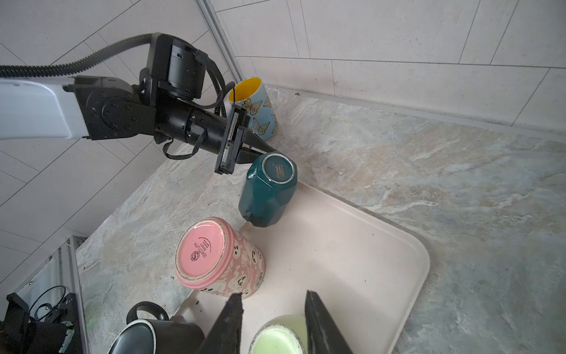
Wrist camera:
If the image is covered over from the top downward, is the butterfly mug @ (252, 97) hidden before the pink mug @ (219, 263)?
yes
A list sorted from nearest to farthest from the camera puts the butterfly mug @ (252, 97) before the pink mug @ (219, 263). Is that order wrong or correct?
wrong
If depth is the z coordinate along the optical axis, pointing away from the lens, is the depth of the pink mug @ (219, 263) lower than that of the butterfly mug @ (252, 97)?
yes
